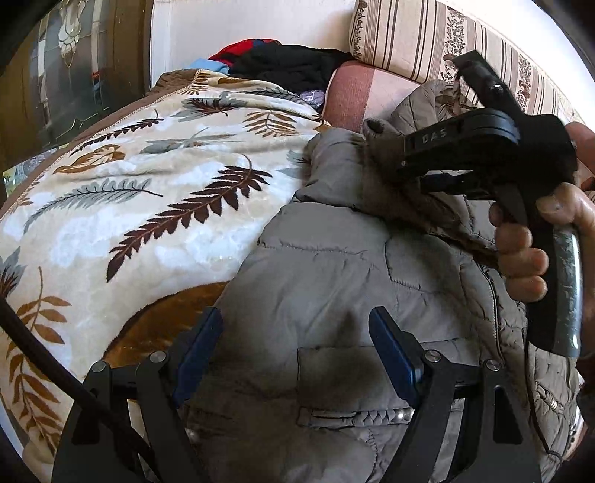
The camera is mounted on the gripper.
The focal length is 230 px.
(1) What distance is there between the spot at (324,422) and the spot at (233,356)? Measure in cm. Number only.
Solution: 6
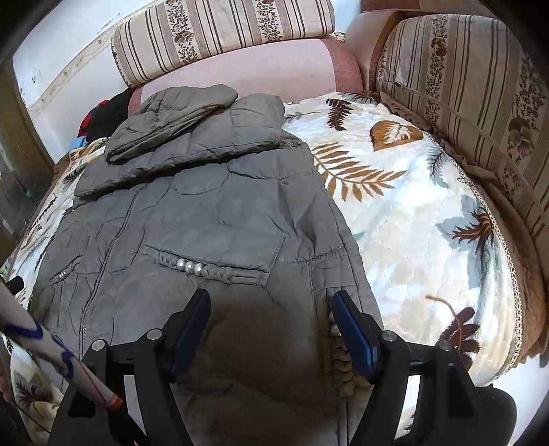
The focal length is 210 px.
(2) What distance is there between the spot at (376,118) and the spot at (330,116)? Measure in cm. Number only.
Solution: 11
